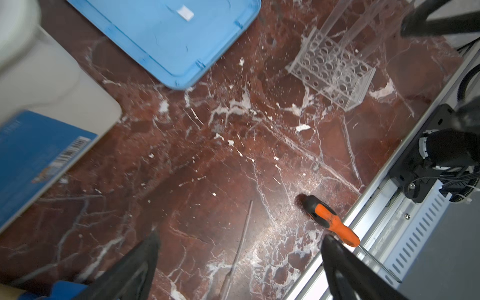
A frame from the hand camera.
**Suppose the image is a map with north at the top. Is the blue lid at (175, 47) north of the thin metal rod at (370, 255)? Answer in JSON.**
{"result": "yes"}

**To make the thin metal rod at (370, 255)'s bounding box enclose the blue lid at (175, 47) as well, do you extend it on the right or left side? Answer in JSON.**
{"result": "left"}

